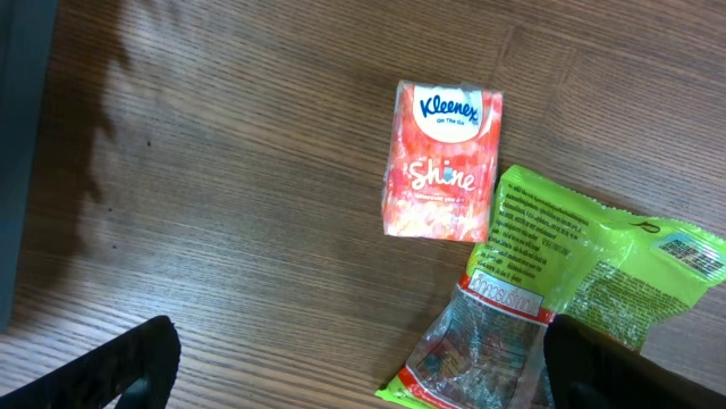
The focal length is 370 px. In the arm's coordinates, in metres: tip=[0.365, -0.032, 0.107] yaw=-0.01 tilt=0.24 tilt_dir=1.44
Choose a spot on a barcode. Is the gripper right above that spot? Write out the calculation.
Barcode: pixel (699, 260)
Going straight down, the gripper lands at: (356, 218)
Gap right in the picture ~ 0.191 m
Gap up in the picture ~ -0.019 m
Picture right, in the arm's axes = (cos(yaw), sin(yaw)) = (cos(-0.01), sin(-0.01)) = (1.000, -0.010)
Picture up, in the arm's axes = (-sin(yaw), cos(yaw)) = (0.010, 1.000)
Move = gap right * picture right + gap up * picture up = 0.191 * (1.000, -0.010) + (-0.019) * (0.010, 1.000) = (0.191, -0.021) m
Goal = tip + move = (0.365, -0.032) + (0.191, -0.021) = (0.556, -0.053) m
Length of the move = sqrt(0.191**2 + (-0.021)**2) = 0.192 m
Lined up (within 0.02 m)? 0.192 >= 0.02, so no
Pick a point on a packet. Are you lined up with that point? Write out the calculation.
Packet: pixel (447, 117)
Going straight down, the gripper lands at: (356, 218)
Gap right in the picture ~ 0.041 m
Gap up in the picture ~ 0.056 m
Picture right, in the arm's axes = (cos(yaw), sin(yaw)) = (cos(-0.01), sin(-0.01)) = (1.000, -0.010)
Picture up, in the arm's axes = (-sin(yaw), cos(yaw)) = (0.010, 1.000)
Move = gap right * picture right + gap up * picture up = 0.041 * (1.000, -0.010) + 0.056 * (0.010, 1.000) = (0.042, 0.056) m
Goal = tip + move = (0.365, -0.032) + (0.042, 0.056) = (0.407, 0.024) m
Length of the move = sqrt(0.042**2 + 0.056**2) = 0.070 m
Lined up (within 0.02 m)? 0.070 >= 0.02, so no
